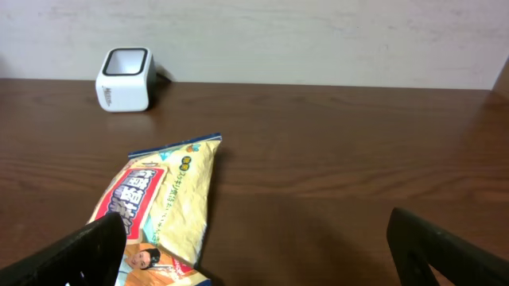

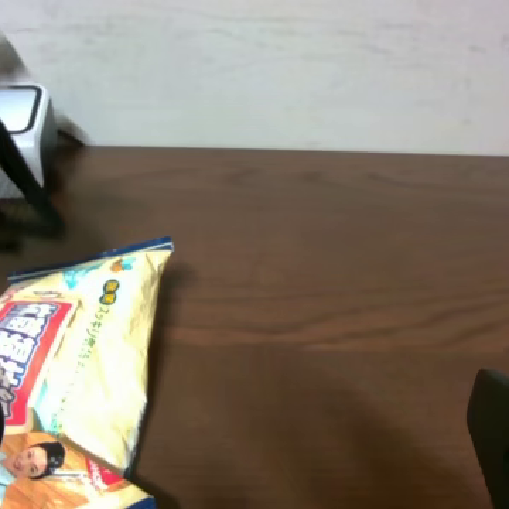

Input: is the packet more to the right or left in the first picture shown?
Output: Left
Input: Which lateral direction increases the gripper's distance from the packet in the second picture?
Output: Right
